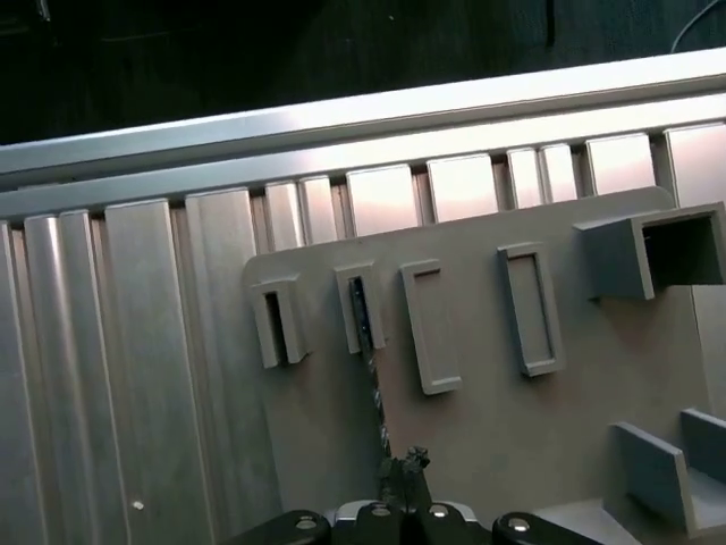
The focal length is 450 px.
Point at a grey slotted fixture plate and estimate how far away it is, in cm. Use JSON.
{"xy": [482, 305], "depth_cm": 21.0}
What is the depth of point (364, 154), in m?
0.22
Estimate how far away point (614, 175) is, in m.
0.22
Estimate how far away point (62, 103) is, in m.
1.03
